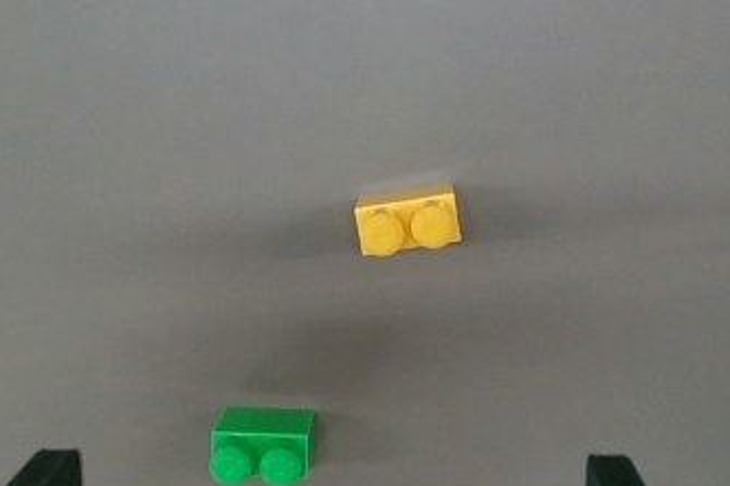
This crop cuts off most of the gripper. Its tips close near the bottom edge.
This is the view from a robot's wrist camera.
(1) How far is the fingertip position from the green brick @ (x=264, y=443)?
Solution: 41.0 centimeters
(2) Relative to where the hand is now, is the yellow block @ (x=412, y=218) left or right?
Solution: right
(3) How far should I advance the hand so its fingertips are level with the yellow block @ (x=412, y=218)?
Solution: 35.1 centimeters
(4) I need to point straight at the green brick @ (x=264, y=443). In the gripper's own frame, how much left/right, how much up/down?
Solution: 7.2 centimeters left; 15.9 centimeters down
